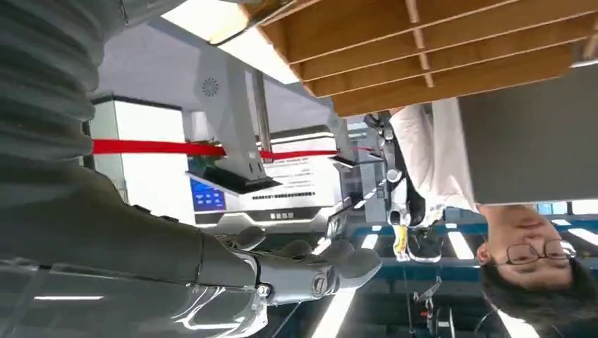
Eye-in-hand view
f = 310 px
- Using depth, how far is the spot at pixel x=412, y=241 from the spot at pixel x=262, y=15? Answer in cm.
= 212.3
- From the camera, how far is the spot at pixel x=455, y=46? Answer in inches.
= 9.2
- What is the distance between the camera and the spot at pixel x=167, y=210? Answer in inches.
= 134.6
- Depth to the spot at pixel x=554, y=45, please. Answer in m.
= 0.210
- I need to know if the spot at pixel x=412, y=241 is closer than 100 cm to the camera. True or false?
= False
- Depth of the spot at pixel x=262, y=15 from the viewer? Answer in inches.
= 8.1
